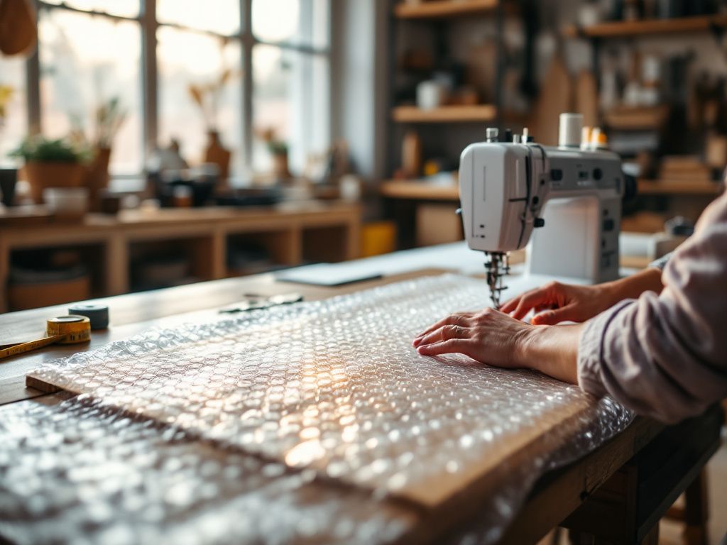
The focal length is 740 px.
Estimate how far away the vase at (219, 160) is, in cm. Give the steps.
Endpoints: (211, 129), (220, 186)
Actual span ≈ 31.3 cm
Span in the image = √((220 - 211)² + (186 - 129)²) = 58 px
Distance = focal length × actual span / span in the image = 740 × 31.3 / 58 = 399.3 cm
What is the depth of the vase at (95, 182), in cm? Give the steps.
Endpoints: (102, 146), (91, 210)
Actual span ≈ 28.6 cm
Span in the image = √((102 - 91)² + (210 - 146)²) = 65 px
Distance = focal length × actual span / span in the image = 740 × 28.6 / 65 = 325.6 cm
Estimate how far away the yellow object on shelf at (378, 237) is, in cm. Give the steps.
Endpoints: (378, 221), (378, 255)
Actual span ≈ 21.5 cm
Span in the image = 255 - 221 = 34 px
Distance = focal length × actual span / span in the image = 740 × 21.5 / 34 = 467.9 cm
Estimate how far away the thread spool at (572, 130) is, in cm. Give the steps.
Endpoints: (570, 112), (570, 147)
Actual span ≈ 8.1 cm
Span in the image = 147 - 112 = 35 px
Distance = focal length × actual span / span in the image = 740 × 8.1 / 35 = 171.3 cm
